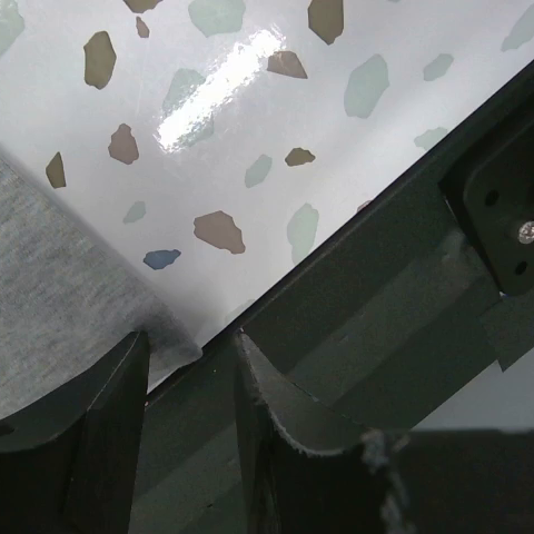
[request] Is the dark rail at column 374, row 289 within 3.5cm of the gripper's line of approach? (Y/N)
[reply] N.
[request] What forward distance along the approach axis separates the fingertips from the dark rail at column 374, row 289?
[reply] Roughly 0.027m ahead of the tips.
